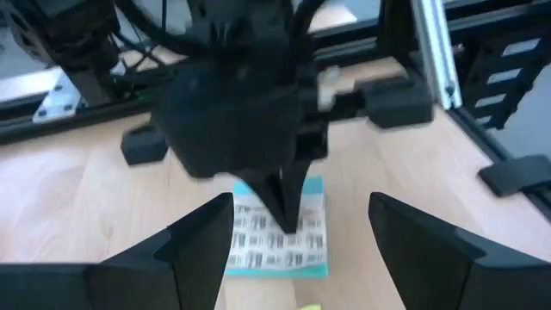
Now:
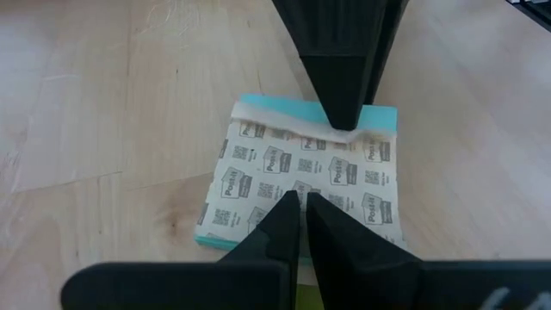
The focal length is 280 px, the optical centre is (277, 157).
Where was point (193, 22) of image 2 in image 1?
[210, 192]
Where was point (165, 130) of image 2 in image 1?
hidden
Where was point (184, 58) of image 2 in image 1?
hidden
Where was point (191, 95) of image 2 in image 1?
hidden
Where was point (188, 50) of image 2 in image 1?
hidden
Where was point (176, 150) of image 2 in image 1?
hidden
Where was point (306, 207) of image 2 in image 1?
on the gripper
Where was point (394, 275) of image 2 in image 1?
on the gripper
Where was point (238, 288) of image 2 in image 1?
on the gripper
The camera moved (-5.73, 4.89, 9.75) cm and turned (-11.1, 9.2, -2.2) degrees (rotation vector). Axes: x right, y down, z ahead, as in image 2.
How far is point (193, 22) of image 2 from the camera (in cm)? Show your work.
Same point in image 1: (210, 192)
Lens distortion: small
With the camera's turn undone = (210, 192) rotated by (11.1, -9.2, 2.2) degrees = (160, 134)
Parallax in y = 134 - 22 = 112 px
Pixels from centre = 134 - 157 = -23 px
Depth = (focal length * move down - pixels from centre * move ahead) / parallax = (280 * 4.89 - (-23) * 9.75) / 112 = (1369.2 - (-224.25)) / 112 = 1593.45 / 112 = 14.2 cm
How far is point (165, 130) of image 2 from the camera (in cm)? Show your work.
Same point in image 1: hidden, so can't triangulate
Depth by eye ≈ 10.7 cm
